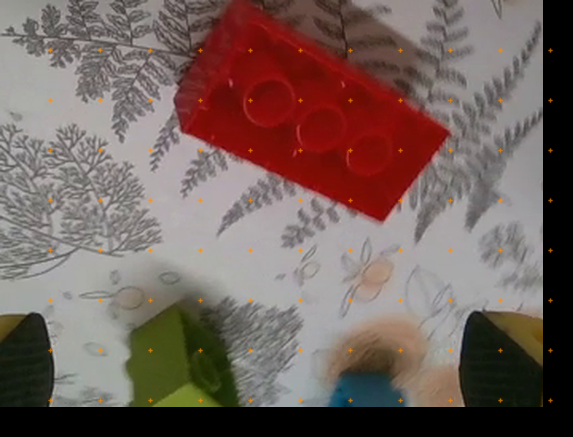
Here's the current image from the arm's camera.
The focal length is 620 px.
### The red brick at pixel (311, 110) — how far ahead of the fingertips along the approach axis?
It's 67 mm.

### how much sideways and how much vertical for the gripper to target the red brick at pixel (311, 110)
The move is 14 mm to the right and 7 mm up.

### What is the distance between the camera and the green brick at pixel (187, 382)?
Maybe 168 mm.

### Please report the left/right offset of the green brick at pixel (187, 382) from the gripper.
Looks like 18 mm to the left.

